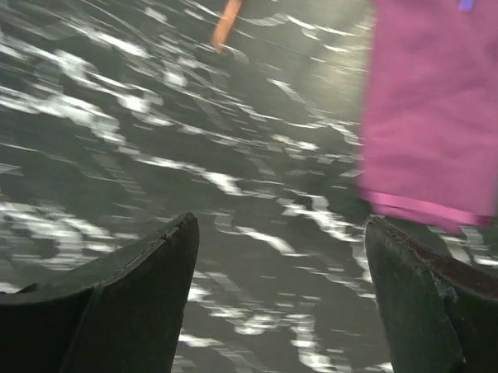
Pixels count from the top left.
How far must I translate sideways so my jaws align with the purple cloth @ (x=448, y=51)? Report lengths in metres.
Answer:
right 0.111 m
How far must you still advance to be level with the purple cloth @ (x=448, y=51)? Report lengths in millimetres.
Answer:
134 mm
